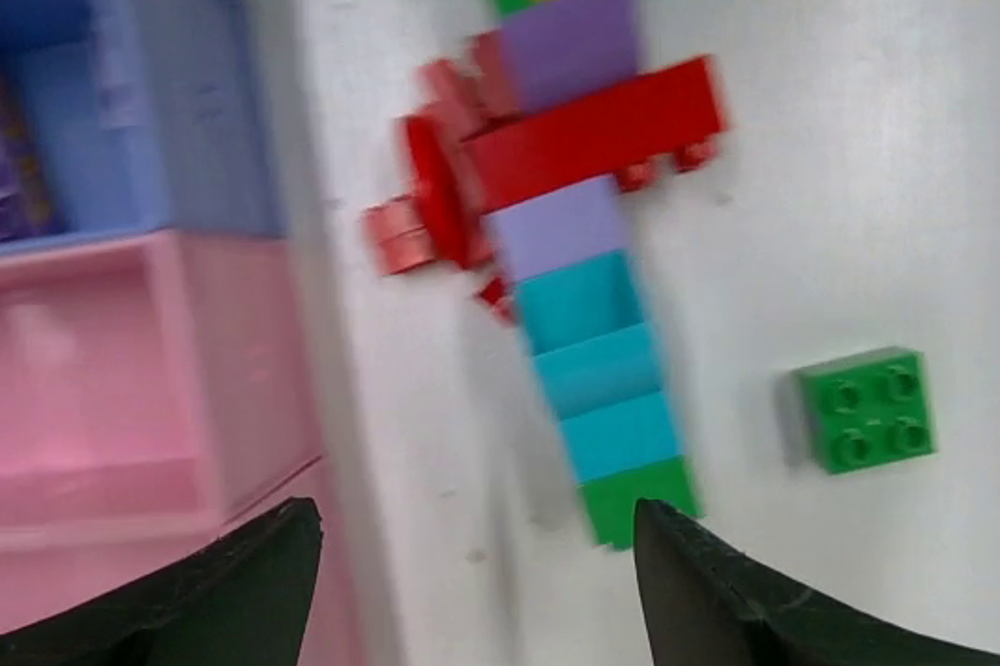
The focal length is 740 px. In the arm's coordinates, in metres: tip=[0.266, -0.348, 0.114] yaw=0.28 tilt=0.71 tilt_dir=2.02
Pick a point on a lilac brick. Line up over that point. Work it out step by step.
Lilac brick: at (572, 45)
Spot straight below the gripper: (524, 426)
Error right in the image ≈ 0.018 m
Error up in the image ≈ 0.101 m
Image right, in the arm's axes = (cos(yaw), sin(yaw)) = (cos(0.28), sin(0.28)) = (0.961, 0.276)
Image up, in the arm's axes = (-sin(yaw), cos(yaw)) = (-0.276, 0.961)
Move = error right × image right + error up × image up = 0.018 × (0.961, 0.276) + 0.101 × (-0.276, 0.961) = (-0.011, 0.102) m
Goal = tip + move = (0.266, -0.348) + (-0.011, 0.102) = (0.255, -0.246) m
Distance to move = √((-0.011)² + 0.102²) = 0.103 m
Lined up already (within 0.02 m)? 0.103 ≥ 0.02, so no
